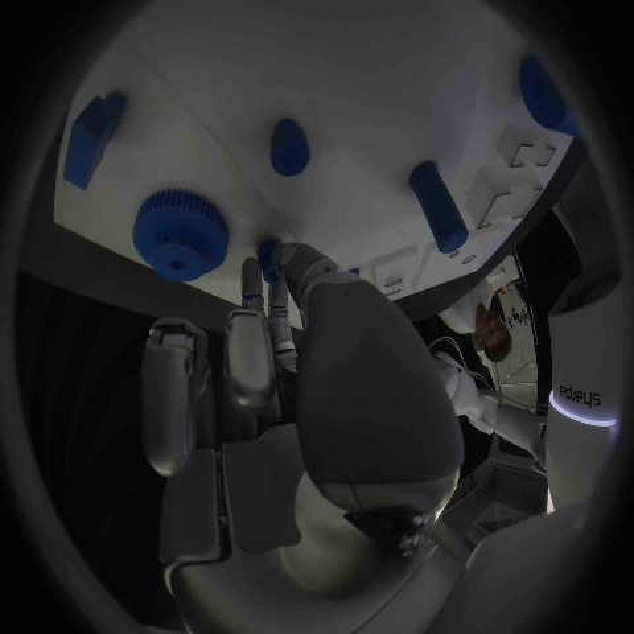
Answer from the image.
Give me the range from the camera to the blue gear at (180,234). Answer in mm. It's roughly 76 millimeters from the lens.
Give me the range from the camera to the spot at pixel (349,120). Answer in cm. About 5.1 centimeters.
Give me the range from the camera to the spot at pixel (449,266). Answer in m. About 0.212 meters.
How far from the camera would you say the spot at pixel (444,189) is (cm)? The camera is 6.5 centimeters from the spot at pixel (444,189).
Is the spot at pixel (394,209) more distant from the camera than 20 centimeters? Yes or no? no
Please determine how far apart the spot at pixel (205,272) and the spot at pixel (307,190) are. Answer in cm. About 8.6 centimeters apart.
